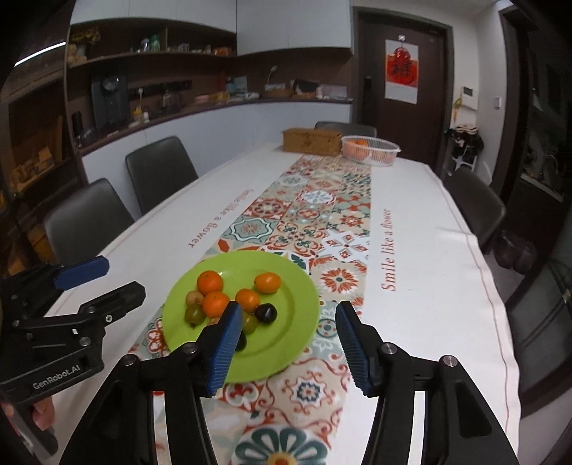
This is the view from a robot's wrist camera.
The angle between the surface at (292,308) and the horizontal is 26 deg.
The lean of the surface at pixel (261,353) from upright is 67 deg.
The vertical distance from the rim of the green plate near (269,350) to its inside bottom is 1.5 centimeters.
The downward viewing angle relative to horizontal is 35 deg.
